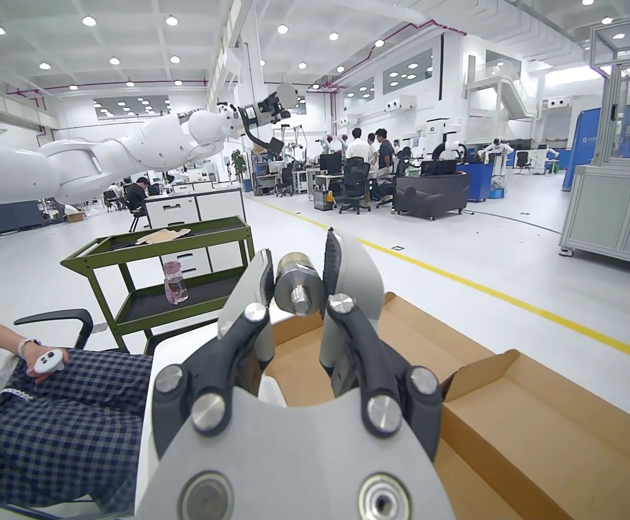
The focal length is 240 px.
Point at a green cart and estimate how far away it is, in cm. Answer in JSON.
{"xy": [145, 309], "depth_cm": 110.1}
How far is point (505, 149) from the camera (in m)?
3.737
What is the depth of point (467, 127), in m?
4.017
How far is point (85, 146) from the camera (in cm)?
47.0
